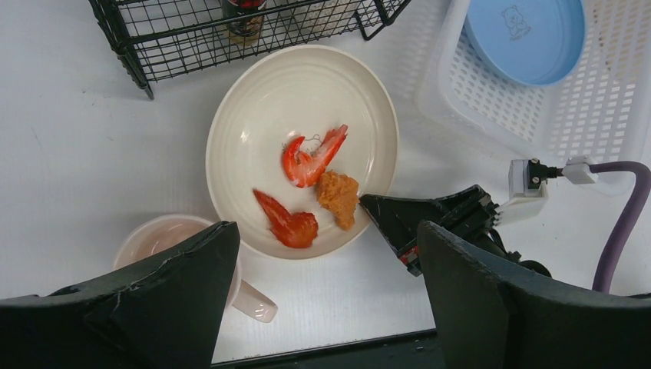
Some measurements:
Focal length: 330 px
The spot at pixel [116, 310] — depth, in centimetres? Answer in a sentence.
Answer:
The distance from the camera to the spot at pixel [116, 310] is 6.5 centimetres.
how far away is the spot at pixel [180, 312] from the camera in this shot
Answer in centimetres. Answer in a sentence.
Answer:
The estimated depth of the spot at pixel [180, 312] from the camera is 9.3 centimetres.
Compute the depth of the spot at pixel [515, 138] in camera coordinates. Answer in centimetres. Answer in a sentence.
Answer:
The z-distance from the camera to the spot at pixel [515, 138] is 31.0 centimetres.
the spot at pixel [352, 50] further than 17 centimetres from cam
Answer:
Yep
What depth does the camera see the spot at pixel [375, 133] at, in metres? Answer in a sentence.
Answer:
The distance from the camera to the spot at pixel [375, 133] is 0.382 metres.
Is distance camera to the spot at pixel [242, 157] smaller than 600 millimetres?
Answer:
Yep
